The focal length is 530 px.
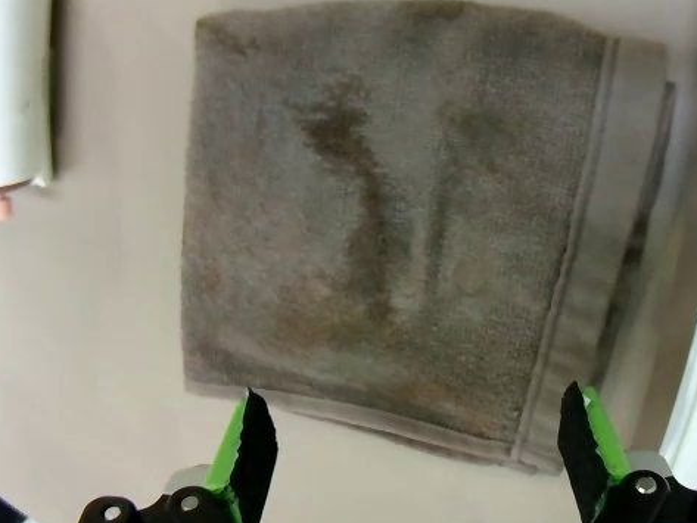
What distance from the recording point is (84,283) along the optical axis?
26.8 cm

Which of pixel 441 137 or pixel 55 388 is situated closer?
pixel 441 137

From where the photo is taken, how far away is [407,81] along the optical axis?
0.17m

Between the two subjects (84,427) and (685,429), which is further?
(84,427)

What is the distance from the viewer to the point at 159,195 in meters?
0.23

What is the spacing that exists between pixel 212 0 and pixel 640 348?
0.696 feet

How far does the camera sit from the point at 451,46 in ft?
0.51

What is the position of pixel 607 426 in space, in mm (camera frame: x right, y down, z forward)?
(58, 38, 109)

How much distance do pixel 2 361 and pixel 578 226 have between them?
1.250 ft

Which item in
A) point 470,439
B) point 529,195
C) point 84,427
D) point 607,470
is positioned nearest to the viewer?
point 607,470

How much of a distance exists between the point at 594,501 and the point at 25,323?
1.093 feet

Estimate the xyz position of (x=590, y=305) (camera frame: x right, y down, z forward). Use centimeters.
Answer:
(7.8, 1.5, 16.3)

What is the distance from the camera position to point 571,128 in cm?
14.9

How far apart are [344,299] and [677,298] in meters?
0.12

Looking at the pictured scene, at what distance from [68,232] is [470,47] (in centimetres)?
22.2

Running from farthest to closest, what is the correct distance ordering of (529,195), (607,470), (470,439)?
(470,439) → (529,195) → (607,470)

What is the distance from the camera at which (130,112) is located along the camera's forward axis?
0.23m

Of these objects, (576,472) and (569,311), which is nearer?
(576,472)

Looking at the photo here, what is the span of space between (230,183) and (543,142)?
0.11m

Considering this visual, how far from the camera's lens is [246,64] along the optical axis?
0.597ft

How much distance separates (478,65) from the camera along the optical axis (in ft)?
0.51

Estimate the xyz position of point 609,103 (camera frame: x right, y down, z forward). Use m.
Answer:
(0.076, -0.046, 0.140)

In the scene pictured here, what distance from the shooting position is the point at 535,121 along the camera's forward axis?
6.10 inches
